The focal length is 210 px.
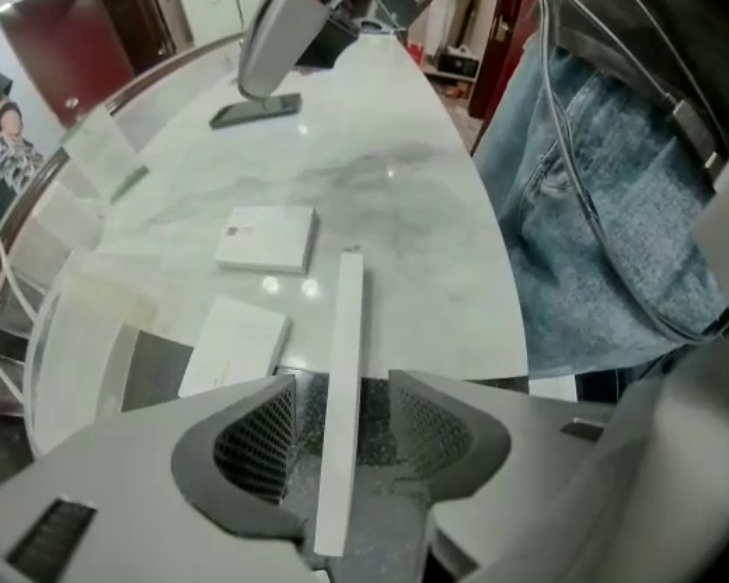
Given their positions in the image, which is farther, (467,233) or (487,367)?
(467,233)

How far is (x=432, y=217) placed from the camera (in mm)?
184

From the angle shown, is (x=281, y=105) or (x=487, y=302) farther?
(x=281, y=105)

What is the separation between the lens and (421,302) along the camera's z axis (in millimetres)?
156

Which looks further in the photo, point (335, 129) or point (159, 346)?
point (335, 129)

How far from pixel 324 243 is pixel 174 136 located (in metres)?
0.43

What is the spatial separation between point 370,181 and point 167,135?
18.28 inches

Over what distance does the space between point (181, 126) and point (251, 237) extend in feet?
1.37

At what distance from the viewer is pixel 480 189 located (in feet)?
0.66

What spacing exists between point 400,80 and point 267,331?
529mm

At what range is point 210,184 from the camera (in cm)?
19.9

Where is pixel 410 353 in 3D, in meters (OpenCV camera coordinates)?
(0.031, 0.043, 0.143)

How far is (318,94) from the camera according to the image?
291 mm

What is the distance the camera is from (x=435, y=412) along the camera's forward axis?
3.25 inches

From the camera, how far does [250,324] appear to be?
13.5cm

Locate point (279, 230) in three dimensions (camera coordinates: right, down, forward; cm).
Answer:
(-7.2, -5.2, 16.6)

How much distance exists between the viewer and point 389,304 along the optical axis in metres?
0.15
